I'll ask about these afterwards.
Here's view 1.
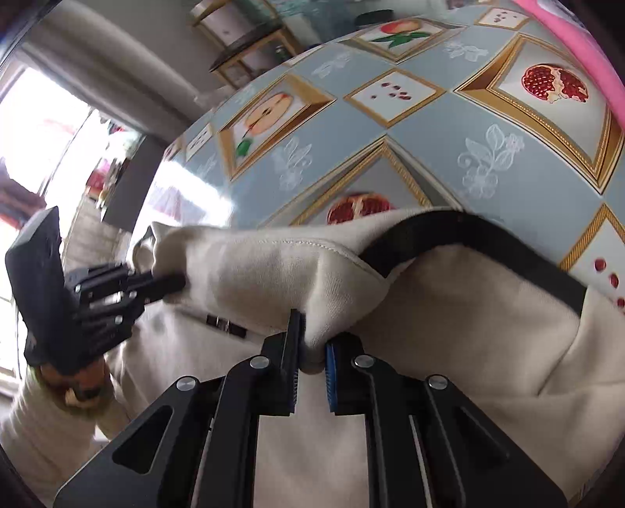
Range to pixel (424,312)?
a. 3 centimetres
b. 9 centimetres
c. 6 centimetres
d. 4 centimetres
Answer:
b
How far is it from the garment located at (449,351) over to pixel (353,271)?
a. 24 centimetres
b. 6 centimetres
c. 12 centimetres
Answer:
b
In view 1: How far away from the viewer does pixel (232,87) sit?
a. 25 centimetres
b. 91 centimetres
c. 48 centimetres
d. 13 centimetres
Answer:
b
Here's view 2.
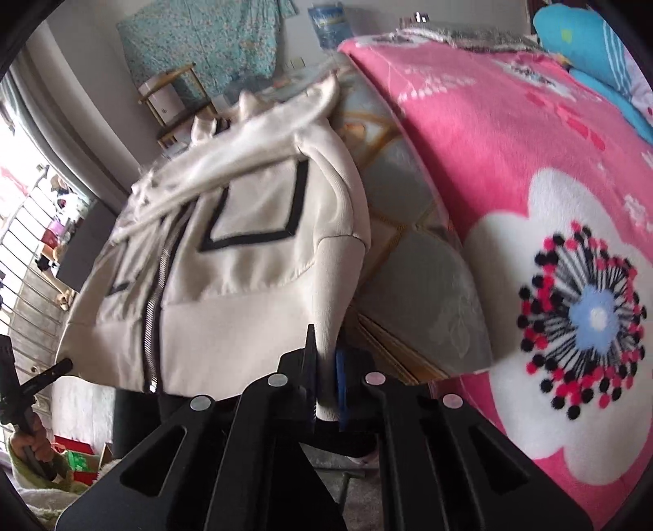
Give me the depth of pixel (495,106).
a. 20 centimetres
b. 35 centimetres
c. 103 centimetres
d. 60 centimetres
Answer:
a
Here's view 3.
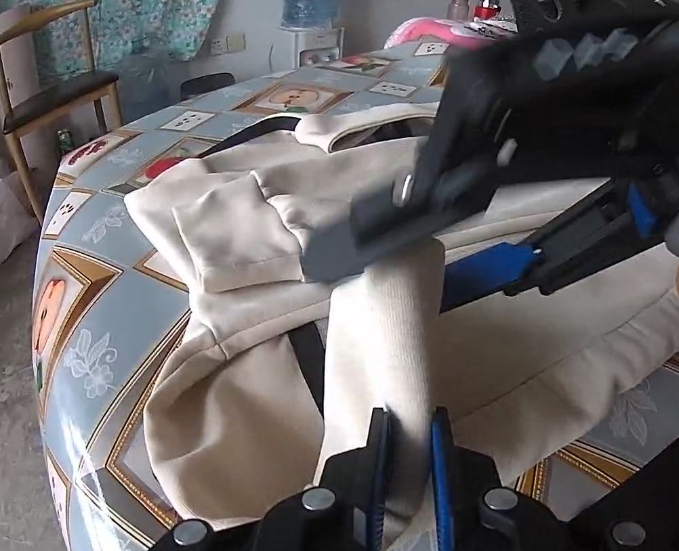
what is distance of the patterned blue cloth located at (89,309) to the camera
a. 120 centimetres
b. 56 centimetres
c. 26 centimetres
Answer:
c
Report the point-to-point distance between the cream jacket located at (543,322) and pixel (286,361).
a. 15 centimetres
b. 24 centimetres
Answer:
a
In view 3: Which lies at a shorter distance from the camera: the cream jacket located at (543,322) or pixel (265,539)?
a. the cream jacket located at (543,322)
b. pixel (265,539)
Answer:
b
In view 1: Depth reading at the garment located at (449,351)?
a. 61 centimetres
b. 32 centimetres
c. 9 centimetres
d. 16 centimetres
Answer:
c
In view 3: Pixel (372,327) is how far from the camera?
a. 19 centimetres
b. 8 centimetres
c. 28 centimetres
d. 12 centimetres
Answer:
d
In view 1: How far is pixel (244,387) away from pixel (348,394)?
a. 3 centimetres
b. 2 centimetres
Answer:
a
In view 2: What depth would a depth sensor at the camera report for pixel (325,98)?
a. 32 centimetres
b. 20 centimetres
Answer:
a
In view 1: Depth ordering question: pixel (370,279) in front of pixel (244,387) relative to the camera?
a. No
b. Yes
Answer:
a
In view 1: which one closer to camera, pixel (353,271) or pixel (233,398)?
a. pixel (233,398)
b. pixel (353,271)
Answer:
a
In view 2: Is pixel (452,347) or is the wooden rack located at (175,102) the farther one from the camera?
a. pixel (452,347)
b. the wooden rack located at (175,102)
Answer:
b
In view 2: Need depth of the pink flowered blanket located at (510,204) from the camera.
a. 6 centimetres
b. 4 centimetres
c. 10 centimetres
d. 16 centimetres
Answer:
d
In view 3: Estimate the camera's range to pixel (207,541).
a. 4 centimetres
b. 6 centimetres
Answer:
b
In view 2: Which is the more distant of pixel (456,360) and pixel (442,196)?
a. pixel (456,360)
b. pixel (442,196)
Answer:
b
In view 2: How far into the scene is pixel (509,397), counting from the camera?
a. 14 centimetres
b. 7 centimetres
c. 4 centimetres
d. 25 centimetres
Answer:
a
